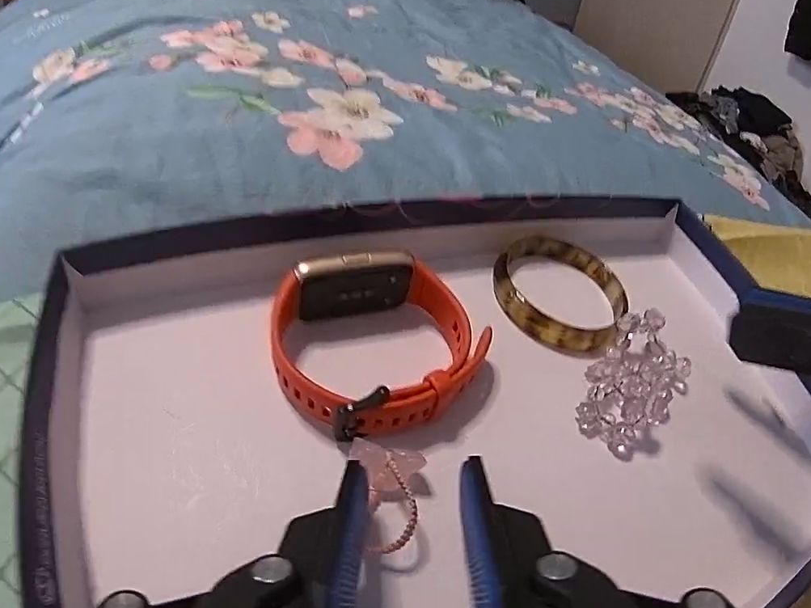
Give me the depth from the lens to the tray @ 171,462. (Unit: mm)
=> Close to 135 millimetres.
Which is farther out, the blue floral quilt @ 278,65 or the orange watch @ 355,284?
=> The blue floral quilt is deeper.
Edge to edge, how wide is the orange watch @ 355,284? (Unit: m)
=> Close to 0.07 metres.
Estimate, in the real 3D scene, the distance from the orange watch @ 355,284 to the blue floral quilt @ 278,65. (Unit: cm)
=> Close to 43 centimetres.
